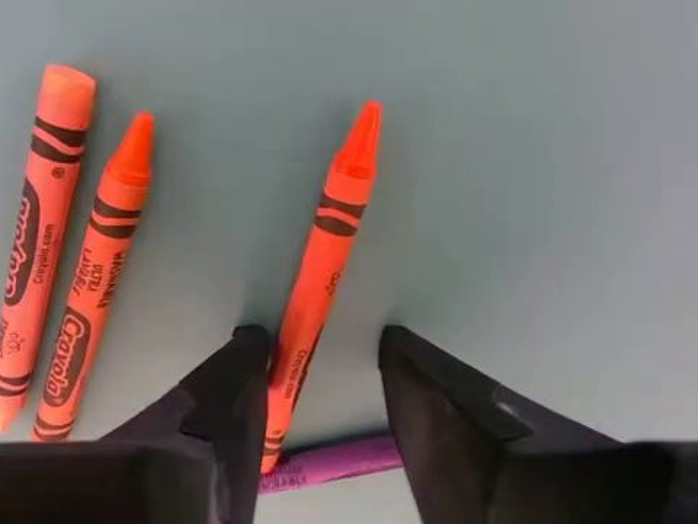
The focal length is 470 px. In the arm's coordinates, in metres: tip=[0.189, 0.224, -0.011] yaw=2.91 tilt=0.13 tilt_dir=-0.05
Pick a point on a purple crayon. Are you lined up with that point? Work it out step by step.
Purple crayon: at (330, 462)
Where the gripper would land: (325, 347)
Offset right in the picture ≈ 0.003 m
Offset up in the picture ≈ -0.028 m
Picture right, in the arm's axes = (cos(yaw), sin(yaw)) = (cos(2.91), sin(2.91)) = (-0.973, 0.230)
Picture up, in the arm's axes = (-sin(yaw), cos(yaw)) = (-0.230, -0.973)
Move = offset right × picture right + offset up × picture up = 0.003 × (-0.973, 0.230) + (-0.028) × (-0.230, -0.973) = (0.004, 0.028) m
New position = tip + move = (0.189, 0.224) + (0.004, 0.028) = (0.193, 0.252) m
Distance to move = √(0.004² + 0.028²) = 0.028 m
Lined up (within 0.02 m)? 0.028 ≥ 0.02, so no
